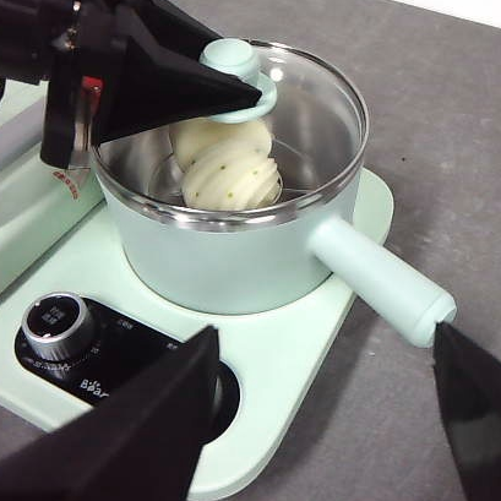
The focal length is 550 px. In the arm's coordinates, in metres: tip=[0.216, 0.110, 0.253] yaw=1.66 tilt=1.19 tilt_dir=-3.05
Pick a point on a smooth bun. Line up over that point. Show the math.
Smooth bun: at (200, 137)
Where the gripper would land: below the picture
Offset right in the picture ≈ -0.078 m
Offset up in the picture ≈ 0.207 m
Picture right, in the arm's axes = (cos(yaw), sin(yaw)) = (cos(1.66), sin(1.66)) = (-0.089, 0.996)
Picture up, in the arm's axes = (-sin(yaw), cos(yaw)) = (-0.996, -0.089)
Move = offset right × picture right + offset up × picture up = -0.078 × (-0.089, 0.996) + 0.207 × (-0.996, -0.089) = (-0.199, -0.096) m
New position = tip + move = (0.216, 0.110) + (-0.199, -0.096) = (0.017, 0.014) m
Distance to move = √((-0.199)² + (-0.096)²) = 0.221 m
Already lined up (within 0.02 m)? 0.221 ≥ 0.02, so no
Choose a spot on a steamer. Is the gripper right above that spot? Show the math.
Steamer: at (230, 250)
Where the gripper would land: below the picture
Offset right in the picture ≈ -0.049 m
Offset up in the picture ≈ 0.123 m
Picture right, in the arm's axes = (cos(yaw), sin(yaw)) = (cos(1.66), sin(1.66)) = (-0.089, 0.996)
Picture up, in the arm's axes = (-sin(yaw), cos(yaw)) = (-0.996, -0.089)
Move = offset right × picture right + offset up × picture up = -0.049 × (-0.089, 0.996) + 0.123 × (-0.996, -0.089) = (-0.118, -0.060) m
New position = tip + move = (0.216, 0.110) + (-0.118, -0.060) = (0.098, 0.050) m
Distance to move = √((-0.118)² + (-0.060)²) = 0.132 m
Lined up (within 0.02 m)? 0.132 ≥ 0.02, so no
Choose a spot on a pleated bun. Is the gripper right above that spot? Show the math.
Pleated bun: at (230, 178)
Where the gripper would land: below the picture
Offset right in the picture ≈ -0.055 m
Offset up in the picture ≈ 0.172 m
Picture right, in the arm's axes = (cos(yaw), sin(yaw)) = (cos(1.66), sin(1.66)) = (-0.089, 0.996)
Picture up, in the arm's axes = (-sin(yaw), cos(yaw)) = (-0.996, -0.089)
Move = offset right × picture right + offset up × picture up = -0.055 × (-0.089, 0.996) + 0.172 × (-0.996, -0.089) = (-0.166, -0.070) m
New position = tip + move = (0.216, 0.110) + (-0.166, -0.070) = (0.050, 0.040) m
Distance to move = √((-0.166)² + (-0.070)²) = 0.180 m
Lined up (within 0.02 m)? 0.180 ≥ 0.02, so no
